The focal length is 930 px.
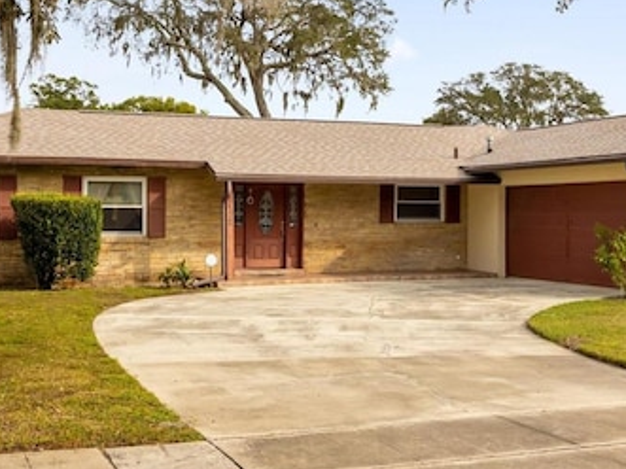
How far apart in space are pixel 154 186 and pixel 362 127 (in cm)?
732

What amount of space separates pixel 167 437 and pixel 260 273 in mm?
14013

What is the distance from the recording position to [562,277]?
20280 mm

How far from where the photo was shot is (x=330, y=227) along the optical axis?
21.8 metres

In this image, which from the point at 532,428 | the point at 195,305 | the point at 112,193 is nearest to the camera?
the point at 532,428

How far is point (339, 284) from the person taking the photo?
20201 millimetres

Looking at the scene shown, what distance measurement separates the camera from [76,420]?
7.38 metres

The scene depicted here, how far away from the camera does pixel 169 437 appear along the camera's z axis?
698cm

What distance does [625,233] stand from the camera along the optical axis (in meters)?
17.3

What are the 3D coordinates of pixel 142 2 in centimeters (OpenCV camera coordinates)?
(-599, -819, 3334)

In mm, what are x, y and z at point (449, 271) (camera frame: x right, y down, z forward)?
(3326, 900, 22648)

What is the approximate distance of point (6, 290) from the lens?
1848cm

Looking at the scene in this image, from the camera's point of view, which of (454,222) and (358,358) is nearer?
(358,358)

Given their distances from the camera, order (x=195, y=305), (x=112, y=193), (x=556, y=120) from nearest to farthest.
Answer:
(x=195, y=305)
(x=112, y=193)
(x=556, y=120)

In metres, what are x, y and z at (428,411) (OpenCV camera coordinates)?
(0.99, 1.52, 7.99)

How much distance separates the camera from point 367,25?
38.5 metres

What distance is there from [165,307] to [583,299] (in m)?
7.40

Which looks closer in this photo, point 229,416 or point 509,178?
point 229,416

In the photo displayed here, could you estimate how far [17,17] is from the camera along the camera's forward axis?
9.33 meters

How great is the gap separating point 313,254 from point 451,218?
378 centimetres

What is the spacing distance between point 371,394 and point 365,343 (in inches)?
123

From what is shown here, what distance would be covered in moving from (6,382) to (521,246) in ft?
48.8

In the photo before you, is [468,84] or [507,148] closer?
[507,148]
